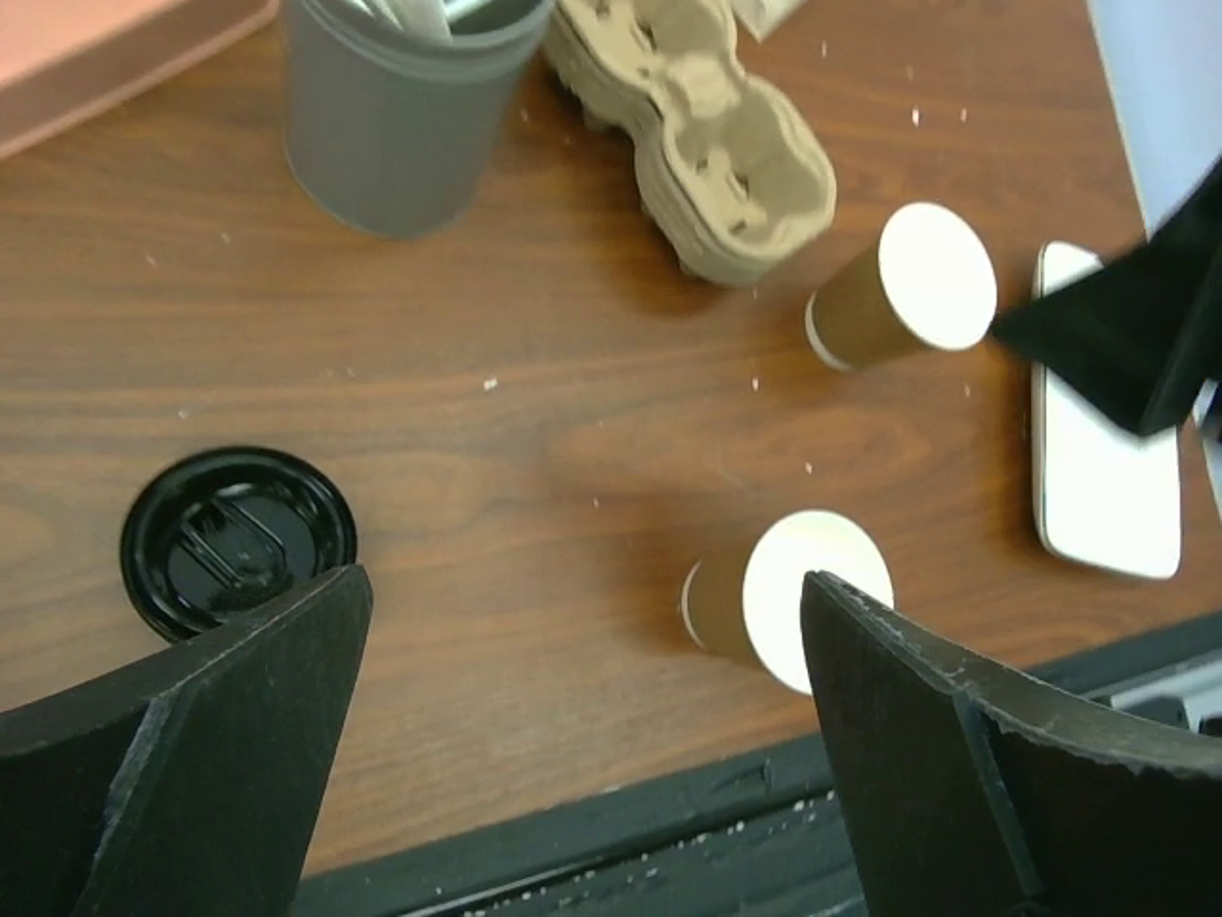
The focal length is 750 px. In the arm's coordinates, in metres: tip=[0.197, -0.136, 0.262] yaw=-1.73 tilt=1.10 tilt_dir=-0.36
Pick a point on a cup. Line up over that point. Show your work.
Cup: pixel (739, 602)
Going straight down, the gripper lands at: (415, 613)
Error right in the picture ≈ 0.140 m
Error up in the picture ≈ 0.004 m
Picture right, in the arm's axes = (cos(yaw), sin(yaw)) = (cos(-1.73), sin(-1.73)) = (-0.159, -0.987)
Picture up, in the arm's axes = (-sin(yaw), cos(yaw)) = (0.987, -0.159)
Move = error right · picture right + error up · picture up = 0.140 · (-0.159, -0.987) + 0.004 · (0.987, -0.159) = (-0.018, -0.139) m
Target = tip + move = (0.197, -0.136) + (-0.018, -0.139) = (0.179, -0.275) m
Length of the move = √((-0.018)² + (-0.139)²) = 0.140 m
Lined up already (within 0.02 m)? 0.140 ≥ 0.02, so no
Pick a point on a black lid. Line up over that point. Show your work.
Black lid: pixel (239, 524)
Going straight down, the gripper lands at: (415, 613)
Error right in the picture ≈ -0.082 m
Error up in the picture ≈ 0.037 m
Picture right, in the arm's axes = (cos(yaw), sin(yaw)) = (cos(-1.73), sin(-1.73)) = (-0.159, -0.987)
Picture up, in the arm's axes = (-sin(yaw), cos(yaw)) = (0.987, -0.159)
Move = error right · picture right + error up · picture up = -0.082 · (-0.159, -0.987) + 0.037 · (0.987, -0.159) = (0.050, 0.075) m
Target = tip + move = (0.197, -0.136) + (0.050, 0.075) = (0.247, -0.061) m
Length of the move = √(0.050² + 0.075²) = 0.090 m
Lined up already (within 0.02 m)? 0.090 ≥ 0.02, so no
